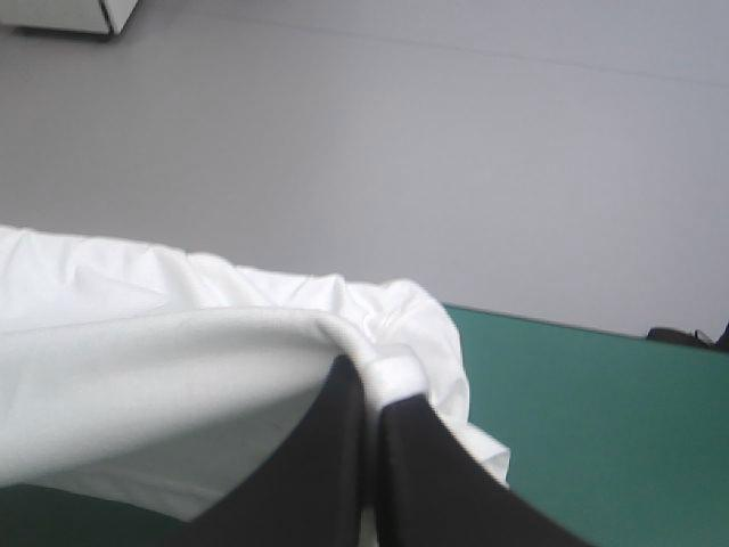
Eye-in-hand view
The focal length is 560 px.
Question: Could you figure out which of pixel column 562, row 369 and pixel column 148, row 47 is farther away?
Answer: That would be pixel column 148, row 47.

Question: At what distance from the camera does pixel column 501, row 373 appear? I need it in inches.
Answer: Roughly 18.4 inches from the viewpoint.

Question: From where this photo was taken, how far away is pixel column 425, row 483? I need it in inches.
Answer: 2.9 inches.

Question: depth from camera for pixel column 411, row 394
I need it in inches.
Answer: 3.9 inches from the camera.

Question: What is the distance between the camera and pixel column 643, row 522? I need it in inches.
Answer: It's roughly 15.9 inches from the lens.

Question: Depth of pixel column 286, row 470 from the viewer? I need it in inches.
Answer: Roughly 3.0 inches from the viewpoint.

